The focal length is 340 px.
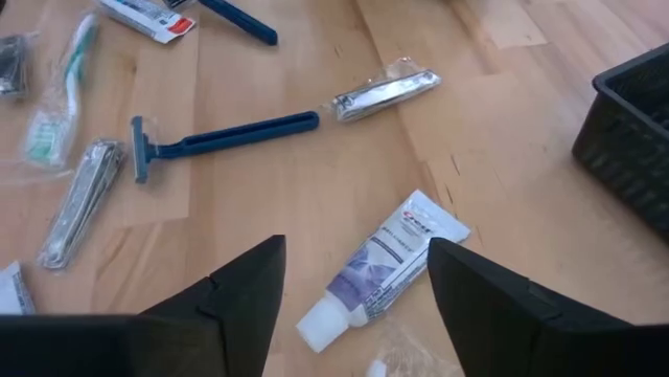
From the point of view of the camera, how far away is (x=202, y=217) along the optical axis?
0.190m

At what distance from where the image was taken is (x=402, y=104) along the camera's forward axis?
9.11 inches

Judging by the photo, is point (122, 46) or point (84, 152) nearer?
point (84, 152)

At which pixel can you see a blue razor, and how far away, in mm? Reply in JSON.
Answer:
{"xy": [218, 136], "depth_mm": 211}

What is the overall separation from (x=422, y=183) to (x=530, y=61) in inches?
5.65

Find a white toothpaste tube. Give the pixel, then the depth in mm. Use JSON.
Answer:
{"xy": [382, 266], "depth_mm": 155}

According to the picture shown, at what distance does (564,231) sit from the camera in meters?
0.181

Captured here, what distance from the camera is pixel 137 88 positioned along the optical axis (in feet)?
0.803

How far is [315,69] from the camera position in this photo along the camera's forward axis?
0.251 metres

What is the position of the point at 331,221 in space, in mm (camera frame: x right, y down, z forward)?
(0, 17, 187)

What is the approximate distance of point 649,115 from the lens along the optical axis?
0.707 feet

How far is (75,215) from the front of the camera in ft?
0.603

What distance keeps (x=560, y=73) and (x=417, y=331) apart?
0.706ft

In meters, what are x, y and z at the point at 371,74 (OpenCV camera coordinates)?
(0.029, -0.084, 0.247)

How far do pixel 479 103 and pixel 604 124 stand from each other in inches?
3.00

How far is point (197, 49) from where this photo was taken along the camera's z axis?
0.266 meters

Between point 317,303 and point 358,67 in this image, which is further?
point 358,67

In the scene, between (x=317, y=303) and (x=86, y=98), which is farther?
(x=86, y=98)

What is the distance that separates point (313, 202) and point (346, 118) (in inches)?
2.34
